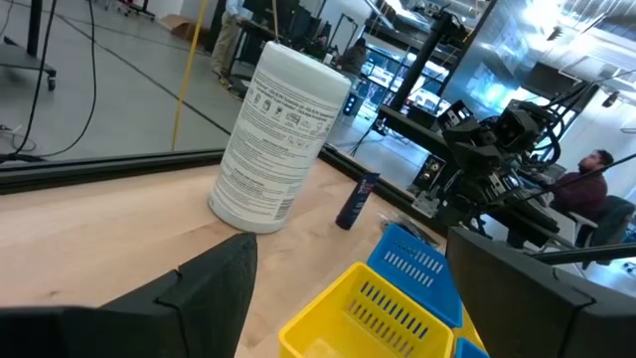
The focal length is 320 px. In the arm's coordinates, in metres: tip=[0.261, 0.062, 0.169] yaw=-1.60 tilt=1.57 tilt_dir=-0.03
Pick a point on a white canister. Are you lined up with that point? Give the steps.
White canister: pixel (296, 92)
Going straight down, the gripper lands: below the image
Offset right in the image ≈ -0.045 m
Offset up in the image ≈ 0.244 m
Image right, in the arm's axes = (cos(yaw), sin(yaw)) = (cos(-1.60), sin(-1.60)) = (-0.029, -1.000)
Image up, in the arm's axes = (-sin(yaw), cos(yaw)) = (1.000, -0.029)
Move = offset right × image right + offset up × image up = -0.045 × (-0.029, -1.000) + 0.244 × (1.000, -0.029) = (0.245, 0.038) m
Goal = tip + move = (0.261, 0.062) + (0.245, 0.038) = (0.506, 0.100) m
Distance to move = √(0.245² + 0.038²) = 0.248 m
Lined up (within 0.02 m)? 0.248 ≥ 0.02, so no
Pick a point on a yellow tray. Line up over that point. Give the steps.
Yellow tray: pixel (363, 321)
Going straight down, the gripper lands: below the image
Offset right in the image ≈ 0.115 m
Offset up in the image ≈ 0.169 m
Image right, in the arm's axes = (cos(yaw), sin(yaw)) = (cos(-1.60), sin(-1.60)) = (-0.029, -1.000)
Image up, in the arm's axes = (-sin(yaw), cos(yaw)) = (1.000, -0.029)
Move = offset right × image right + offset up × image up = 0.115 × (-0.029, -1.000) + 0.169 × (1.000, -0.029) = (0.166, -0.120) m
Goal = tip + move = (0.261, 0.062) + (0.166, -0.120) = (0.427, -0.058) m
Distance to move = √(0.166² + (-0.120)²) = 0.205 m
Lined up to begin with (within 0.02 m)? 0.205 ≥ 0.02, so no
